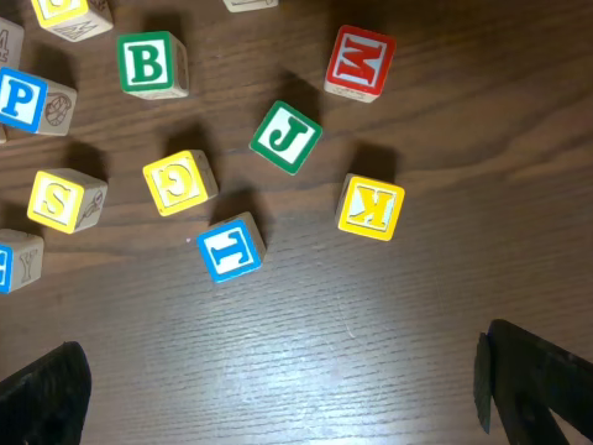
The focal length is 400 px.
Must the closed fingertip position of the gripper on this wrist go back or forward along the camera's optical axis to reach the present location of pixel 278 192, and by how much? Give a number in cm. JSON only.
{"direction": "forward", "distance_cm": 15.6}

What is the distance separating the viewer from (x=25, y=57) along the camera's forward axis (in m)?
0.241

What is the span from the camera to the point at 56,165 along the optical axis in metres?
0.251

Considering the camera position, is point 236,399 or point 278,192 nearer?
point 278,192

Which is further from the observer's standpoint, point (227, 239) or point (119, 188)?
point (119, 188)

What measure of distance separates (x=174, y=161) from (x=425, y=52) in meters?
0.157

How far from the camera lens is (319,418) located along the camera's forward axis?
0.905 ft

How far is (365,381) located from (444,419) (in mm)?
59

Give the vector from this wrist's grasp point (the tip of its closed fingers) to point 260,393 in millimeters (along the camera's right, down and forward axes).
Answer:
(-20, 83, 179)

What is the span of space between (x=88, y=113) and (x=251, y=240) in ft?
0.441

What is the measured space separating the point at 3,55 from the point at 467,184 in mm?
290

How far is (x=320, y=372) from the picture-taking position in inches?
10.63

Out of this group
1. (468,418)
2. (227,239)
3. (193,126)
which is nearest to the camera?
(227,239)

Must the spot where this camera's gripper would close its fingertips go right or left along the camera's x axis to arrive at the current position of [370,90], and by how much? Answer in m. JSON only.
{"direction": "right", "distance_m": 0.044}

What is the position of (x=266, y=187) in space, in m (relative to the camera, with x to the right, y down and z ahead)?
(-0.019, -0.022, 0.250)

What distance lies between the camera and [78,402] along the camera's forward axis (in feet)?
0.292

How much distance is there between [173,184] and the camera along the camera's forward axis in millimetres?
221

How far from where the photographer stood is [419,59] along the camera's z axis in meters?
0.236

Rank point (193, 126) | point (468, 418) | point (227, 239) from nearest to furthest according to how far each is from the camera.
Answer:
point (227, 239) → point (193, 126) → point (468, 418)

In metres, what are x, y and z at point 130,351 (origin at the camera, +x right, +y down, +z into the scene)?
(-0.116, 0.090, 0.272)

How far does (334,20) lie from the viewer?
23.3cm

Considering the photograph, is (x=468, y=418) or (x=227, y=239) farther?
(x=468, y=418)

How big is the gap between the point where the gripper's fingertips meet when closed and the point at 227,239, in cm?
13.7

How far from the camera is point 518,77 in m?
0.236

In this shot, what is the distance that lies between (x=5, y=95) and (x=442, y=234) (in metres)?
0.269

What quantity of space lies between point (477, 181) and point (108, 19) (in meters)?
0.241

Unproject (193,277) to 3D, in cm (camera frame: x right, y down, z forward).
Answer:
(-6.8, 3.6, 26.1)
